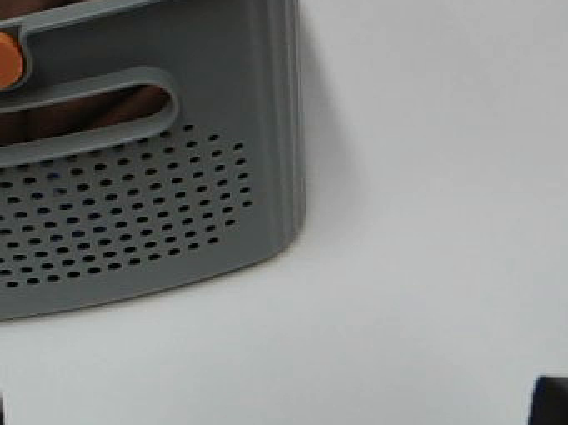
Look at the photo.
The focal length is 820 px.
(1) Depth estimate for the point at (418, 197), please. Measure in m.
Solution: 0.484
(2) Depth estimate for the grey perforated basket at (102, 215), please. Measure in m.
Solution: 0.386
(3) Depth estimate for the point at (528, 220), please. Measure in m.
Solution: 0.465
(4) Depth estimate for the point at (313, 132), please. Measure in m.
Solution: 0.527
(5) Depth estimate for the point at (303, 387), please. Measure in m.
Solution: 0.408
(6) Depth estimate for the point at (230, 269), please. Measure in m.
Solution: 0.448
